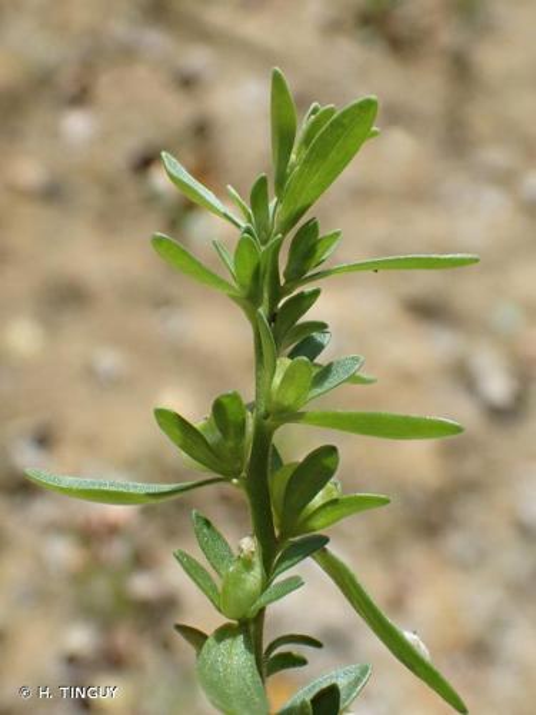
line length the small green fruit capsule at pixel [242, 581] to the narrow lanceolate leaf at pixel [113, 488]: 1.1 cm
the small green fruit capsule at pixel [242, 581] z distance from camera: 11.9 cm
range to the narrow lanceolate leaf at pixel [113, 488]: 12.2 cm
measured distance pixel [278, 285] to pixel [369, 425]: 1.2 cm
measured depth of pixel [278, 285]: 12.5 cm
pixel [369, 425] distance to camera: 12.1 cm
